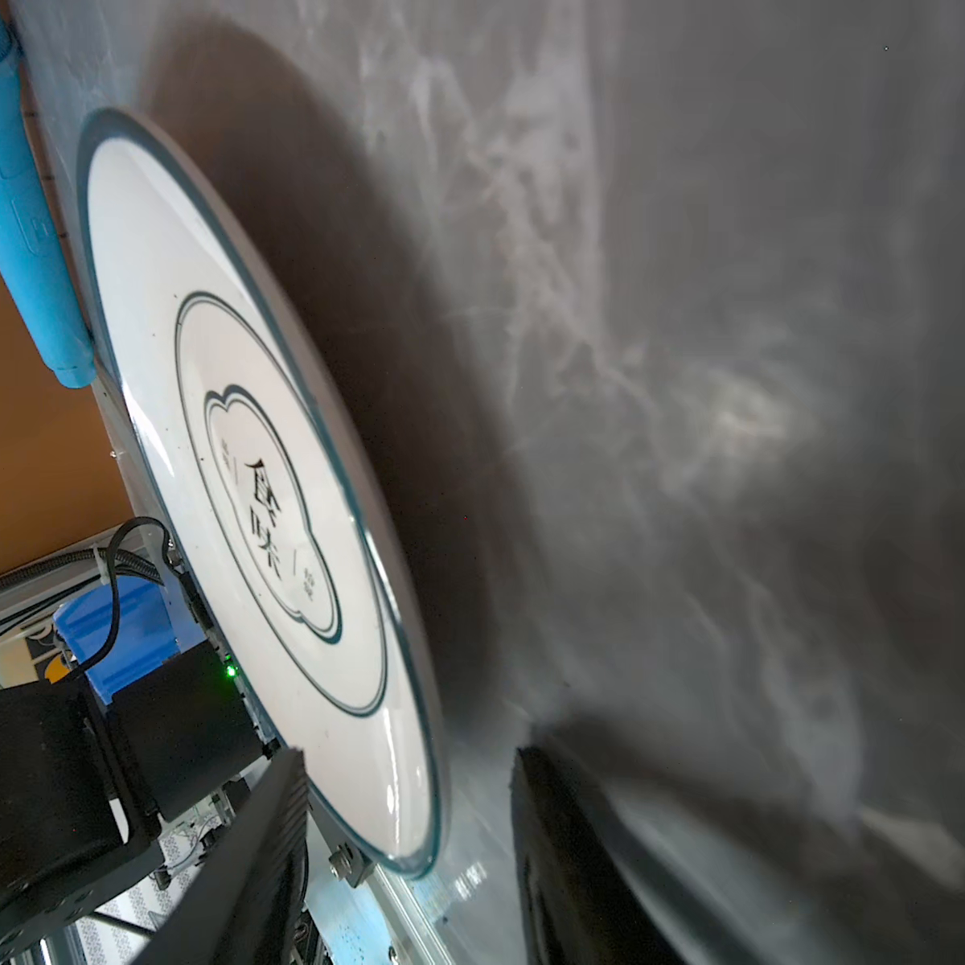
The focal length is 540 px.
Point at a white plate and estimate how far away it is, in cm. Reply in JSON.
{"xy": [256, 460], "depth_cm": 13.1}
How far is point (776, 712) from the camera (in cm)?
5.5
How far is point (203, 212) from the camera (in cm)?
7.9
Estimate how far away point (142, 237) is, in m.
0.123
